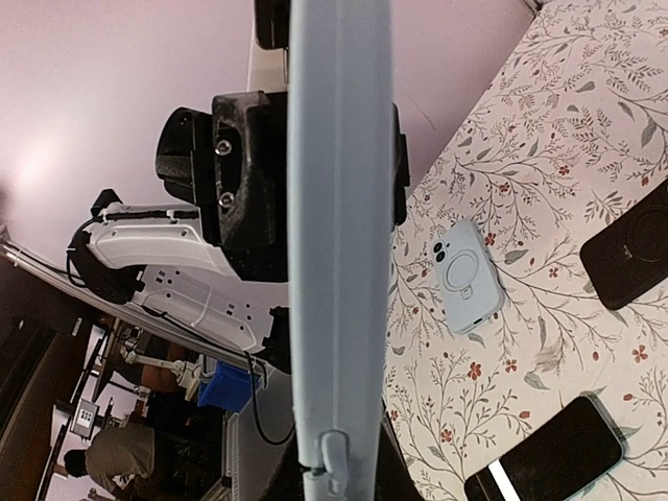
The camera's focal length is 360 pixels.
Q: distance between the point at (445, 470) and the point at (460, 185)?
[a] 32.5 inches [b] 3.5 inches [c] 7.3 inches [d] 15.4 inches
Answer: [d] 15.4 inches
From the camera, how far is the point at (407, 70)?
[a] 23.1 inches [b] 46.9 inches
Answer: [a] 23.1 inches
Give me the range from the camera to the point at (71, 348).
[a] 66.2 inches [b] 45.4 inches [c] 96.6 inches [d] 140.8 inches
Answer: [d] 140.8 inches
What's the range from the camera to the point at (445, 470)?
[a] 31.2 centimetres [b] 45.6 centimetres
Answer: [a] 31.2 centimetres
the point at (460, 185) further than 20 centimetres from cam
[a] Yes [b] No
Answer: [a] Yes
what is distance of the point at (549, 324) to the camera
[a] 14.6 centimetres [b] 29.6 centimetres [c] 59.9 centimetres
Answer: [b] 29.6 centimetres
